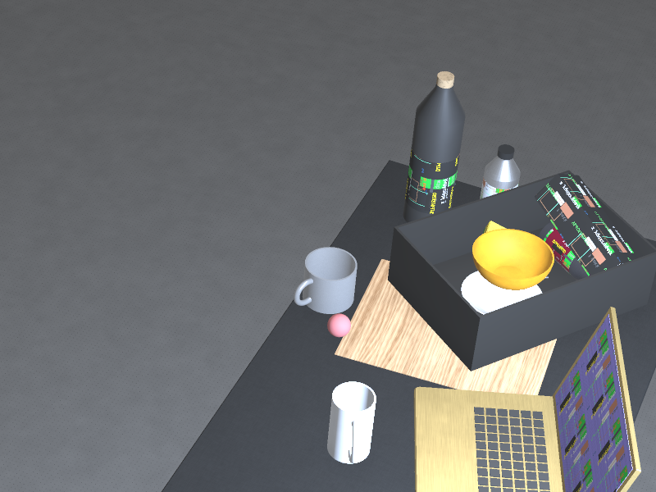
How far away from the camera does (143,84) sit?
4840 millimetres

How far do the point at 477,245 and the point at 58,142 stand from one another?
6.926 feet

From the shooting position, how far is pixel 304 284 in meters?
2.727

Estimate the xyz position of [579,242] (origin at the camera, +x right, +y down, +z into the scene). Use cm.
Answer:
(43.5, -0.6, 279.1)

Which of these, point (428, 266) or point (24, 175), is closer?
point (428, 266)

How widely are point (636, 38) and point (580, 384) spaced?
9.559ft

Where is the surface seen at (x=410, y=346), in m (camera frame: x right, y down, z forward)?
(0.139, 0.170, 2.720)

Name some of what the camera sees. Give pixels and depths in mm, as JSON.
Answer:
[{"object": "bowl", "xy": [512, 258], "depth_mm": 2792}, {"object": "mug", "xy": [328, 280], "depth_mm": 2723}]

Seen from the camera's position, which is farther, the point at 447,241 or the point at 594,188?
the point at 594,188

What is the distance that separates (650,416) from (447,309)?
137.0 centimetres

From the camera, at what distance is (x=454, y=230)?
2859 mm

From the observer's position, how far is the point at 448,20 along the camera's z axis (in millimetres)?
5243

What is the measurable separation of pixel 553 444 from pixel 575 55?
9.113ft

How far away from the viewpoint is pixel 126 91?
4804 mm

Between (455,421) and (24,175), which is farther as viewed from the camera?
(24,175)

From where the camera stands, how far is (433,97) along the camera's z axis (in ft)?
9.242

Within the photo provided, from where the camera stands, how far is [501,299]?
279.3 cm

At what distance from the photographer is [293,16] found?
5195 millimetres
